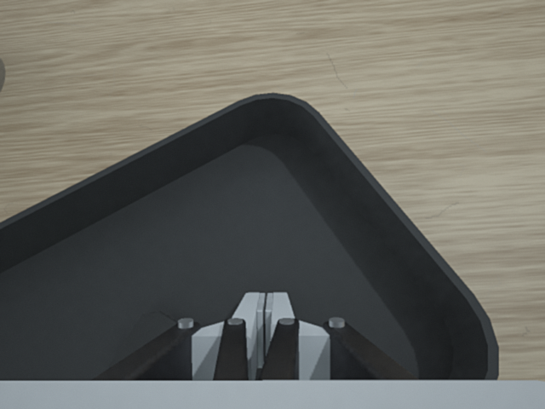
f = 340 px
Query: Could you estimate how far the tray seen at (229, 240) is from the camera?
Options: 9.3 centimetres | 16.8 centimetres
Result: 16.8 centimetres
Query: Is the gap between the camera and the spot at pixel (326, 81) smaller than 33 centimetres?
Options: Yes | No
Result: Yes
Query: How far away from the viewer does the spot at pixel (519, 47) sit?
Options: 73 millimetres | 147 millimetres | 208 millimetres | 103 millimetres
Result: 208 millimetres
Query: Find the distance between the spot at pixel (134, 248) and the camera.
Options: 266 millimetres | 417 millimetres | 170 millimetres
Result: 170 millimetres
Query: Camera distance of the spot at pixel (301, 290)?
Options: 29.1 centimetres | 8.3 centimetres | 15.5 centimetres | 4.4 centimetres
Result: 15.5 centimetres
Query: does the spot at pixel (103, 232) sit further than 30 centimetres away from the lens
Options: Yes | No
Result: No
